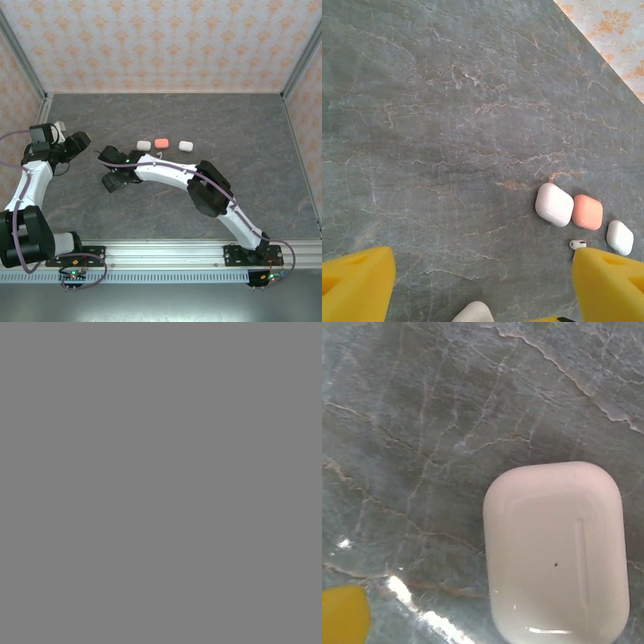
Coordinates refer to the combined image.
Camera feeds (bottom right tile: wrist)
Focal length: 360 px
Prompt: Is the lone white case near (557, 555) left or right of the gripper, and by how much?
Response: 0.8 cm to the right

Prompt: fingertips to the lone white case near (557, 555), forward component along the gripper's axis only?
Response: 1.6 cm

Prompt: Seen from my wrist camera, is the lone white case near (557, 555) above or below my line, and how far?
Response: 0.2 cm up

